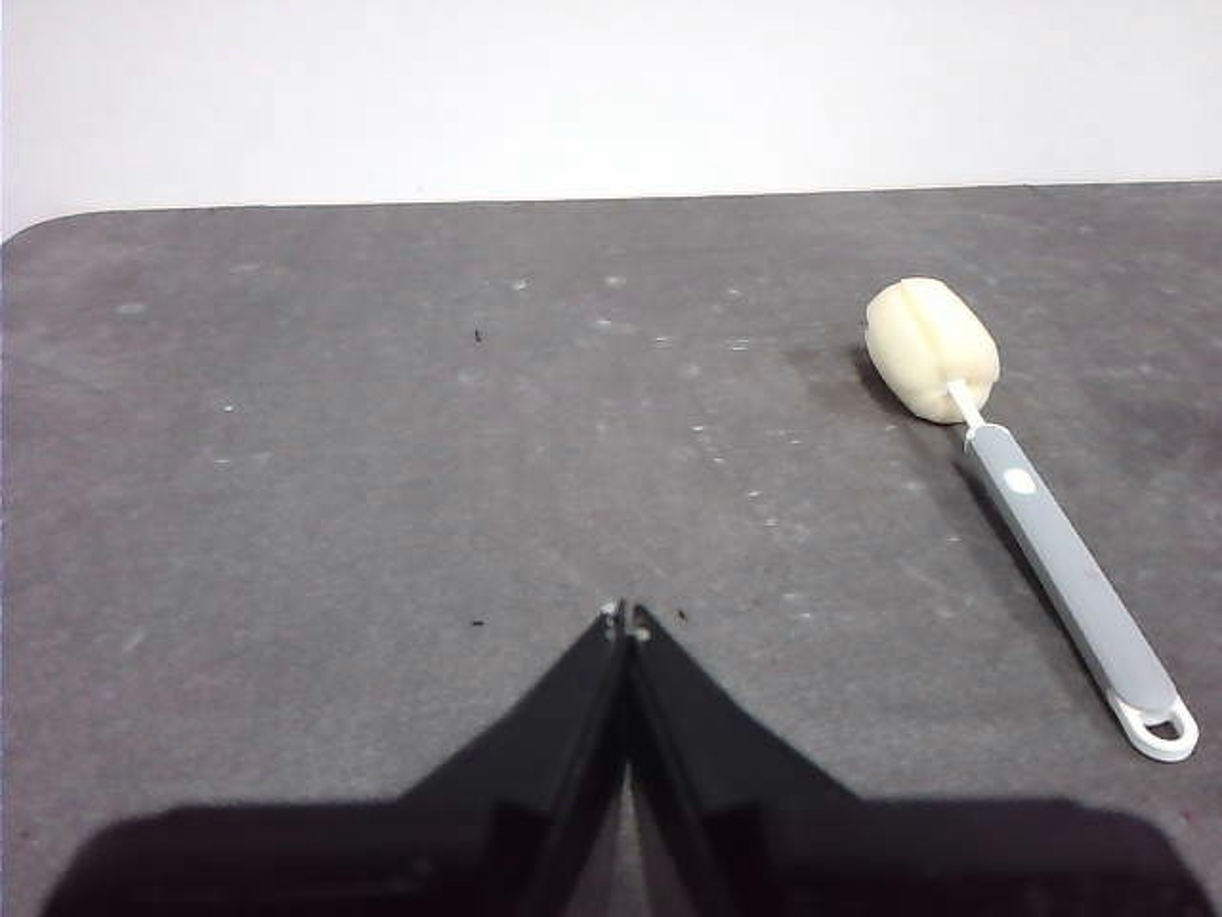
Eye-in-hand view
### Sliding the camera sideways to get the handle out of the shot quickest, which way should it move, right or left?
left

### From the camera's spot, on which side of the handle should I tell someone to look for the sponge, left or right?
left

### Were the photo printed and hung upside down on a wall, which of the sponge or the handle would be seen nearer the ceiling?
the handle

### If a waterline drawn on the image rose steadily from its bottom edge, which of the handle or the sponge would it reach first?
the handle

